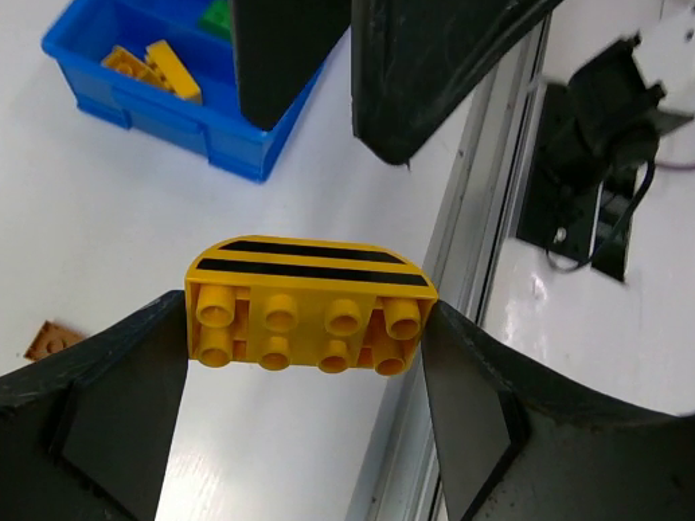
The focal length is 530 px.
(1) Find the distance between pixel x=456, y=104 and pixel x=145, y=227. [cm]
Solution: 39.5
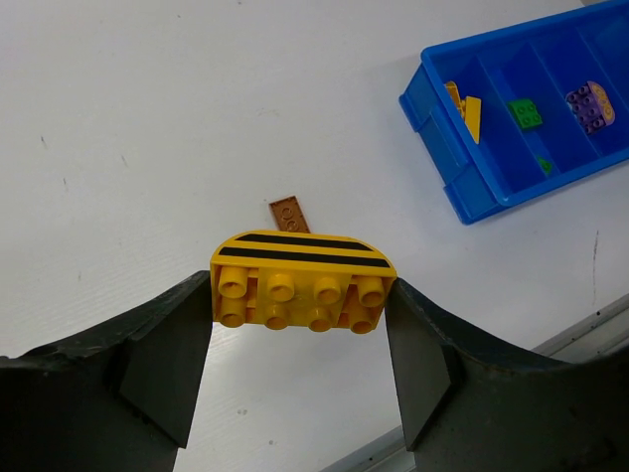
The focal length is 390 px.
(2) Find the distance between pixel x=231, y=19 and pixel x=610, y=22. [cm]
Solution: 52.0
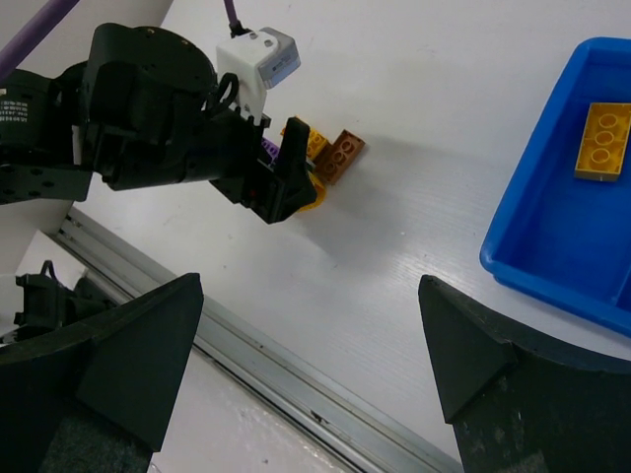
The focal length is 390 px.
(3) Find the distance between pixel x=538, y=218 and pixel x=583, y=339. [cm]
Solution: 10.9
